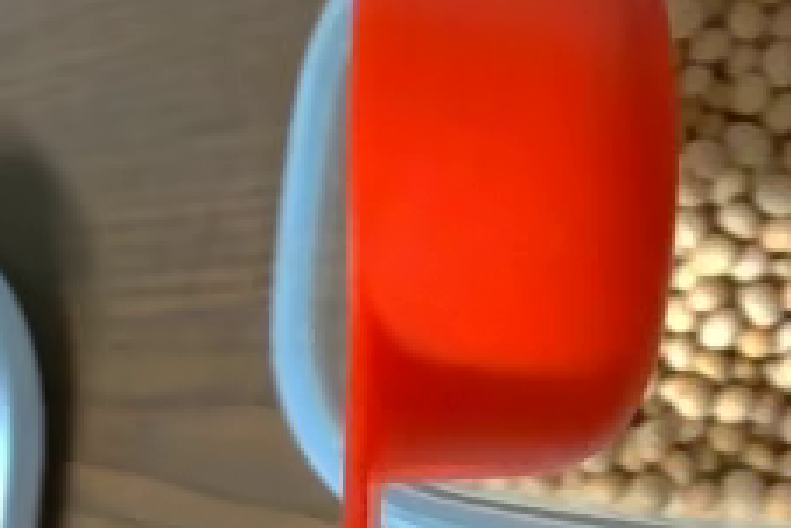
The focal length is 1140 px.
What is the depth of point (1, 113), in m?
0.38
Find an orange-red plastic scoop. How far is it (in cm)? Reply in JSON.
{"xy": [512, 33], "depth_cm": 9.8}
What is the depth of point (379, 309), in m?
0.10
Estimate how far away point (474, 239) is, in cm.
9.6
